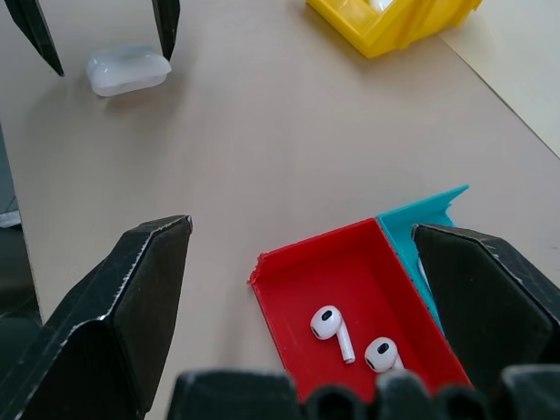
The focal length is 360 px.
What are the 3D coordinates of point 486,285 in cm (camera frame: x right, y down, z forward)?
(4.1, 1.5, 7.1)

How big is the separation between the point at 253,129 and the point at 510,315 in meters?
0.210

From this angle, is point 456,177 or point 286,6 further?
point 286,6

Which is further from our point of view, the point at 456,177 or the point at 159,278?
the point at 456,177

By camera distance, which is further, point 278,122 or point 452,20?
point 452,20

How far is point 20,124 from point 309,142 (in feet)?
0.612

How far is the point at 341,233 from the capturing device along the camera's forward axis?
19.2cm

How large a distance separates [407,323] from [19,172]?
0.237m

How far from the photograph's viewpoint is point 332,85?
0.287m

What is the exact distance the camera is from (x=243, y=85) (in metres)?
0.270

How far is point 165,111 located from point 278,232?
11.7 centimetres

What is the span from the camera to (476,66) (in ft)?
1.086

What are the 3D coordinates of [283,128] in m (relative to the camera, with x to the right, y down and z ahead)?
(0.002, -0.058, 0.257)

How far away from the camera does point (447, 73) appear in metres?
0.320

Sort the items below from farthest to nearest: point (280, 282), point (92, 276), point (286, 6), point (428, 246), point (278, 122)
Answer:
point (286, 6) > point (278, 122) > point (280, 282) > point (428, 246) > point (92, 276)

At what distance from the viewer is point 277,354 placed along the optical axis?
0.184 metres

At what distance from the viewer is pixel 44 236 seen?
0.191 m

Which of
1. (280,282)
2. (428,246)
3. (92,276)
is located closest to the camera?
(92,276)

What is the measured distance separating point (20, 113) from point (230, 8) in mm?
189

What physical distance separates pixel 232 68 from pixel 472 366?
0.259 meters

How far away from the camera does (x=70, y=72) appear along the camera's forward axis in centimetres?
24.8

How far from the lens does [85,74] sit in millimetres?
249

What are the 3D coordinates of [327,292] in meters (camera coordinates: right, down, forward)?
(0.027, 0.046, 0.202)
